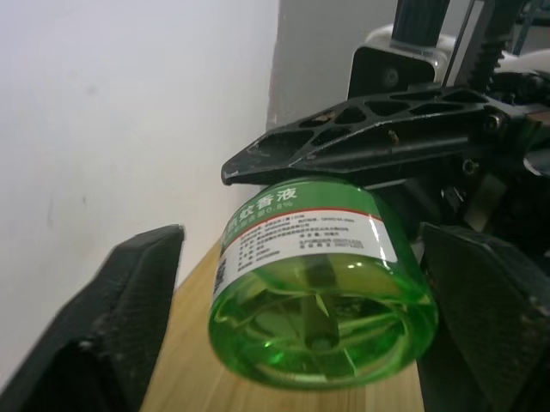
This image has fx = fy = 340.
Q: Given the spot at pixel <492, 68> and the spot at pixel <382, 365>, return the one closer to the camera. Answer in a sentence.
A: It looks like the spot at pixel <382, 365> is nearer.
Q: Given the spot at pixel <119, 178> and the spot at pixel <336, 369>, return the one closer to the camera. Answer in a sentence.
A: It looks like the spot at pixel <336, 369> is nearer.
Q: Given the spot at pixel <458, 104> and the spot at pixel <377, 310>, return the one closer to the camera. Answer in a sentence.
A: It looks like the spot at pixel <377, 310> is nearer.
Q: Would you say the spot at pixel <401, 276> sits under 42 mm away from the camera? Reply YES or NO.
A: NO
